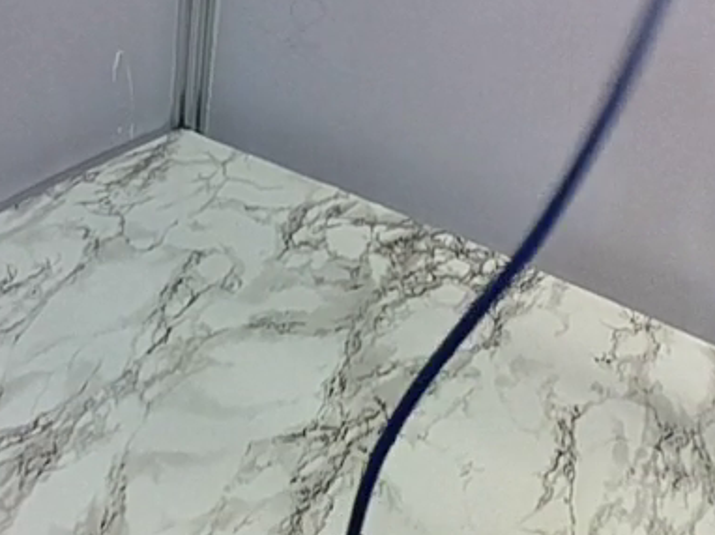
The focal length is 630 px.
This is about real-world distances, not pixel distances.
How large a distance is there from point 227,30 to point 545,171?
382mm

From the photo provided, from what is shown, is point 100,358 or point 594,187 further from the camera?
point 594,187

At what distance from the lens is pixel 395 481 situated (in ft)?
1.152

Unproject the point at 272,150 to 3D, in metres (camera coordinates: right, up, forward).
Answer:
(-0.098, 0.135, 0.718)

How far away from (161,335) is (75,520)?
0.153 metres

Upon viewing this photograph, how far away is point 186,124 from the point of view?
28.78 inches

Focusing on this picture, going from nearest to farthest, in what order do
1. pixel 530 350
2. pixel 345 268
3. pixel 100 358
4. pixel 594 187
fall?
pixel 100 358, pixel 530 350, pixel 345 268, pixel 594 187

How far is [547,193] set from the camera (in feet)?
1.939

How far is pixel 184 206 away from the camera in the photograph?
555mm

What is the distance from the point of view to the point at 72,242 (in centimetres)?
48.1

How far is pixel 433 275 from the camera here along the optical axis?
53.0cm

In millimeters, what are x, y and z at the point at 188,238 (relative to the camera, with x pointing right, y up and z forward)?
(-142, 24, 515)

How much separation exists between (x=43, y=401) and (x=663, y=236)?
0.535 meters

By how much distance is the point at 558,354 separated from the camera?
46.8 cm

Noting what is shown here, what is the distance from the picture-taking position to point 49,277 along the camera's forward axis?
17.37 inches

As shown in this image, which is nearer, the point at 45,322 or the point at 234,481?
the point at 234,481

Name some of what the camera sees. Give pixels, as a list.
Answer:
- single thin blue cable (493, 294)

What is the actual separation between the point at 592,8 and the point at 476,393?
1.120 ft
